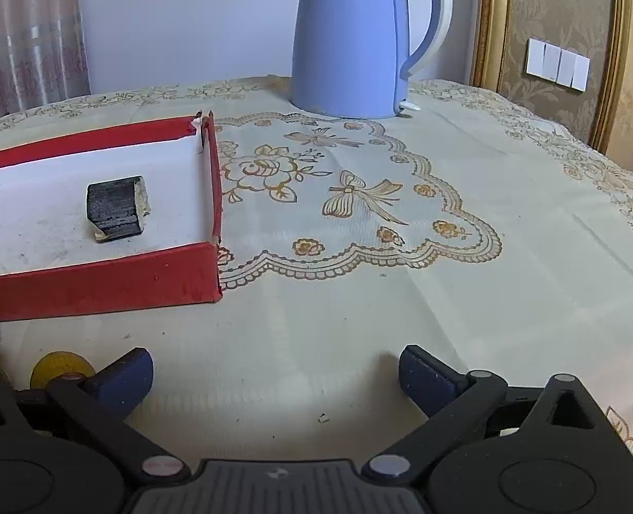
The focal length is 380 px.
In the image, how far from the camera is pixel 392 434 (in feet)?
0.436

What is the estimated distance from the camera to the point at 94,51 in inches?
40.08

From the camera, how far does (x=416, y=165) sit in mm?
331

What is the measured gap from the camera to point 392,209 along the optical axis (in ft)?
0.874

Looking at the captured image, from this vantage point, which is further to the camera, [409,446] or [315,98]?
[315,98]

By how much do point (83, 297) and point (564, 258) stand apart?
0.297 meters

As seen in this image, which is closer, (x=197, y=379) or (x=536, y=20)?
(x=197, y=379)

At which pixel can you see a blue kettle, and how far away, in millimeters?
(358, 29), 388 millimeters

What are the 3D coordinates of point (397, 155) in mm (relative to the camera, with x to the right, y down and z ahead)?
(75, -93, 345)

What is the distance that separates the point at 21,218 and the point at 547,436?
0.316 metres

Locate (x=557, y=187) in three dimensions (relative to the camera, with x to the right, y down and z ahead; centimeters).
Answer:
(24.6, -7.0, 33.5)

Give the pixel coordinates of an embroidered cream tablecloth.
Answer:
(383,236)

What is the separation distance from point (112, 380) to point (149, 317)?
80mm

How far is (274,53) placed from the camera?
980 mm

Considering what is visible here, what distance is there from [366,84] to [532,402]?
1.362ft

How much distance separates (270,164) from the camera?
0.313 metres

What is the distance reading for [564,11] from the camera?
24.46 inches

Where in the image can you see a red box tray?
(72, 277)

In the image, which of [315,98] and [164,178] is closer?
[164,178]

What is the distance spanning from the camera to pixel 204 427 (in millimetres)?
129

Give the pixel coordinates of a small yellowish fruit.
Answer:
[59,365]
